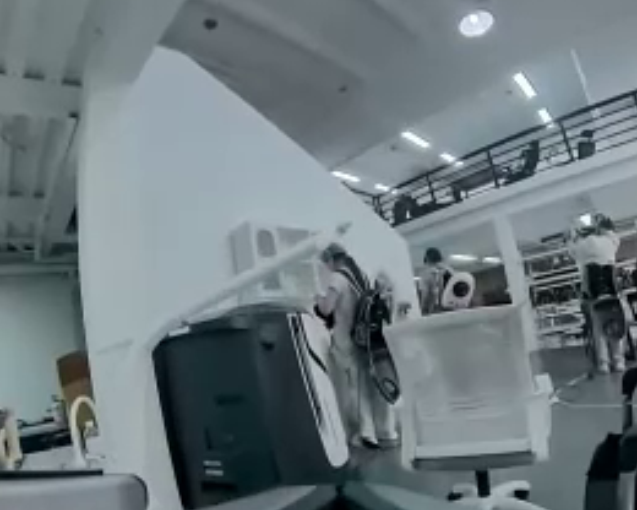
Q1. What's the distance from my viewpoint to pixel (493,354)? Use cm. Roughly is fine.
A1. 102

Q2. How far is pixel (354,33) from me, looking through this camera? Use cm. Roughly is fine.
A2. 558

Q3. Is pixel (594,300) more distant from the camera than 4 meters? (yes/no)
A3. No.

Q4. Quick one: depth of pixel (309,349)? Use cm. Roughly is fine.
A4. 165

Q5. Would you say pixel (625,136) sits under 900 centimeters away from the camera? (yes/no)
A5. Yes.

